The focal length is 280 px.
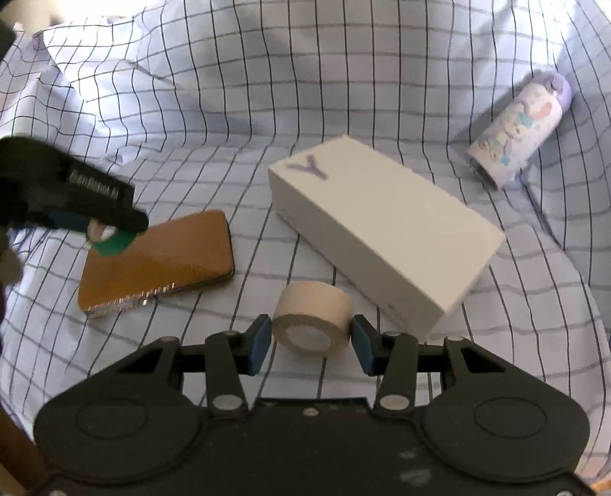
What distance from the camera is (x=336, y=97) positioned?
1.066ft

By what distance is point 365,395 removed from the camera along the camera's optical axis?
0.15 metres

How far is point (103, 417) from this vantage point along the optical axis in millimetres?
41

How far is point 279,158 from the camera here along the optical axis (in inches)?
12.85

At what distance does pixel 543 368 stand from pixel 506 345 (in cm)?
4.3

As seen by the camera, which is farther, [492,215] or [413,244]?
[492,215]

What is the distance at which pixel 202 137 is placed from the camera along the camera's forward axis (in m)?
0.36

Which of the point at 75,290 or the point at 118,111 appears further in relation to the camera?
the point at 118,111

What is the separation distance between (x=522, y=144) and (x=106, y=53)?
0.57 metres

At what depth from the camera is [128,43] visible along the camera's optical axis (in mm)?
269

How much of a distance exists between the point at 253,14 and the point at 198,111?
0.15m

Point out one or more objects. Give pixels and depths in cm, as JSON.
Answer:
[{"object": "patterned bottle", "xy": [519, 134], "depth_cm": 23.3}, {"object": "white box", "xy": [382, 229], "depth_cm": 17.7}, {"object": "checked cloth", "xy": [344, 76], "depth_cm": 30.5}]

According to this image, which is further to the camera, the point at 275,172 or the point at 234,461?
the point at 275,172

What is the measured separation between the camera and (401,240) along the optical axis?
170mm

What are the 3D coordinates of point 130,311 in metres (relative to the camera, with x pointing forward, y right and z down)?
(0.192, -0.146, 0.048)

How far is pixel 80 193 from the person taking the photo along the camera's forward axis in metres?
0.09

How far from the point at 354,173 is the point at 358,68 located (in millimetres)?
184

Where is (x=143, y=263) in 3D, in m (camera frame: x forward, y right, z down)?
(0.203, -0.138, 0.009)
